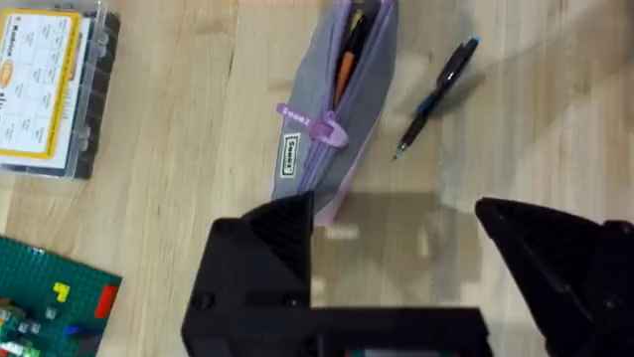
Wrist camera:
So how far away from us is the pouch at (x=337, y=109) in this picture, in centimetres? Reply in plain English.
Along the camera's viewing axis, the pouch at (x=337, y=109) is 27.8 centimetres out.
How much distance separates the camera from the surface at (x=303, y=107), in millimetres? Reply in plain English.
Relative to the camera, the surface at (x=303, y=107) sits at a depth of 297 millimetres.
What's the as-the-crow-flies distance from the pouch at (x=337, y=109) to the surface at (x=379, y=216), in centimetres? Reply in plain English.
Measured point to point, the pouch at (x=337, y=109) and the surface at (x=379, y=216) are 13.0 centimetres apart.
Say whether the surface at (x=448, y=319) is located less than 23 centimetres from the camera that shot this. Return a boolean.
true
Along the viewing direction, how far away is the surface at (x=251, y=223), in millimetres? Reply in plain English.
The distance between the lens and the surface at (x=251, y=223) is 152 millimetres.
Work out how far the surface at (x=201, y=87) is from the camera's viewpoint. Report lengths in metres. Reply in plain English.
From the lens, the surface at (x=201, y=87) is about 0.396 metres away.
